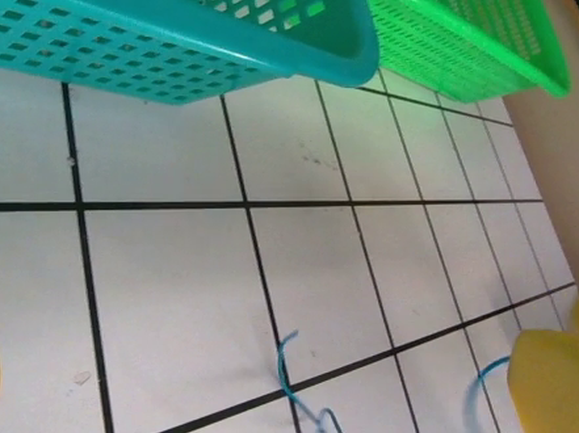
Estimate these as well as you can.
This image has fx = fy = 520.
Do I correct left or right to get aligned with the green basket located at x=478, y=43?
right

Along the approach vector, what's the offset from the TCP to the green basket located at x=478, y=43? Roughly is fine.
31 centimeters

